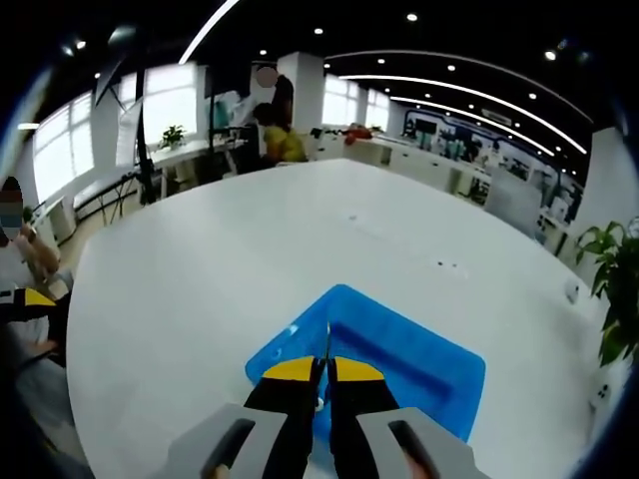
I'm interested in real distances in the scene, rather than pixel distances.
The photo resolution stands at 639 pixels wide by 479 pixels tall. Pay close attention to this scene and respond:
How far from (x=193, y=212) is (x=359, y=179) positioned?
555mm

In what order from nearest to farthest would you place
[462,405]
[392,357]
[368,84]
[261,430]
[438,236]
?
[261,430]
[462,405]
[392,357]
[438,236]
[368,84]

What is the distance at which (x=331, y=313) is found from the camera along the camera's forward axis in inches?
8.10

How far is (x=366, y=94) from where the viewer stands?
15.024 feet

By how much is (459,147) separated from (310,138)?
3478mm

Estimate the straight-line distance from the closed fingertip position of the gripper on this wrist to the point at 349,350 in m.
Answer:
0.080

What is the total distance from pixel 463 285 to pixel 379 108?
6.446 metres

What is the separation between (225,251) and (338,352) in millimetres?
234

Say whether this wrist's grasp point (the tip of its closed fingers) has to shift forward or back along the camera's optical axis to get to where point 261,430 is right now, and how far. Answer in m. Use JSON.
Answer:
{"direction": "back", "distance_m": 0.082}

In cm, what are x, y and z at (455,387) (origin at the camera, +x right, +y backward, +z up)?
(13.2, -14.6, -13.1)

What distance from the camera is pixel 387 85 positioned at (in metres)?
4.221

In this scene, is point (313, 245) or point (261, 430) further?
point (313, 245)

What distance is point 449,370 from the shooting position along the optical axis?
0.151 meters

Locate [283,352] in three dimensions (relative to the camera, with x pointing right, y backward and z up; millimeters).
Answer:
(-31, -155, -79)

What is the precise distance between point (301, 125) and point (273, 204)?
4056 mm

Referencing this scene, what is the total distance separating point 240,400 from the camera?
0.469 feet

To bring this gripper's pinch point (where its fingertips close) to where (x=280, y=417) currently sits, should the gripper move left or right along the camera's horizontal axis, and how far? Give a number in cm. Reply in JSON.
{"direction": "left", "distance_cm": 1.7}

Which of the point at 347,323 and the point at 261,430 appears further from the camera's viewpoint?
the point at 347,323

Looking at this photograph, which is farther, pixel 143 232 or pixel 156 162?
pixel 156 162

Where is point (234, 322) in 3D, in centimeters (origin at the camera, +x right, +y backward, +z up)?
(-9.8, -21.2, -7.5)

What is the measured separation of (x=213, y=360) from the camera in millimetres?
171

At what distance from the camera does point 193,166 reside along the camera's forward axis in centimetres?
213.4

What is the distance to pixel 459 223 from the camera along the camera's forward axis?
502 mm

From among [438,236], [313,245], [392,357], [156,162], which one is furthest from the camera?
[156,162]

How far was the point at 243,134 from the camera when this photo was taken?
198.3cm

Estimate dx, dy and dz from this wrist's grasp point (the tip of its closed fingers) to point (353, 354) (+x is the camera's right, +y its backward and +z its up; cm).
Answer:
(2.7, -6.5, -3.7)

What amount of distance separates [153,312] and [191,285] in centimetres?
6.9
